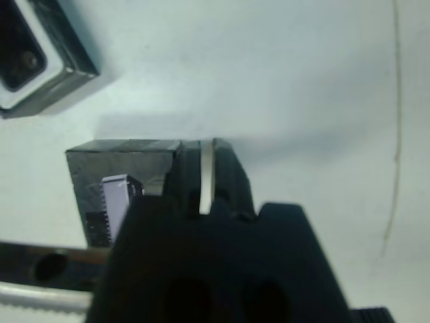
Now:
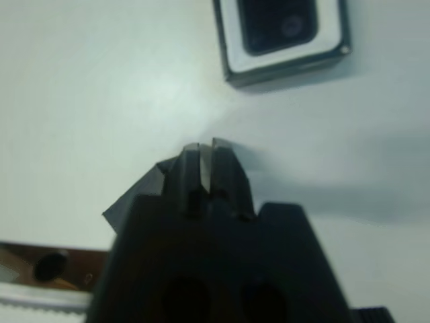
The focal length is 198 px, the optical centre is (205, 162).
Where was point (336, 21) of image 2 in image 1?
[59, 55]
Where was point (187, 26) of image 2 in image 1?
out of view
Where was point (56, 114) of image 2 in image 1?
out of view
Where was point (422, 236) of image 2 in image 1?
hidden
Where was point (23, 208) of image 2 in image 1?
out of view
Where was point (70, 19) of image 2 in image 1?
out of view
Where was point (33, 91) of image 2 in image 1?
out of view
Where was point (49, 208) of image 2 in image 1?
out of view
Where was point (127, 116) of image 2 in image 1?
out of view
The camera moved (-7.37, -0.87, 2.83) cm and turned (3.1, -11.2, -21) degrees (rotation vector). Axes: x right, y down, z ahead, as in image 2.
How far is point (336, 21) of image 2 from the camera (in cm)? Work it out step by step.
Same point in image 1: (59, 55)
Lens distortion: small
Without the rotation = (59, 55) rotated by (-3.1, 11.2, 21) degrees = (153, 44)
Shift in x = 153 − 336 = -183 px
Pixels from centre = 153 − 205 = -52 px
Depth = (focal length × move right − pixels from centre × move ahead) / shift = (198 × (-7.37) − (-52) × 2.83) / (-183) = (-1459.26 − (-147.16)) / (-183) = -1312.1 / (-183) = 7.2 cm
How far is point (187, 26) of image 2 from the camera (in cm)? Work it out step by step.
Same point in image 1: out of view, so can't triangulate
Estimated depth ≈ 11.0 cm
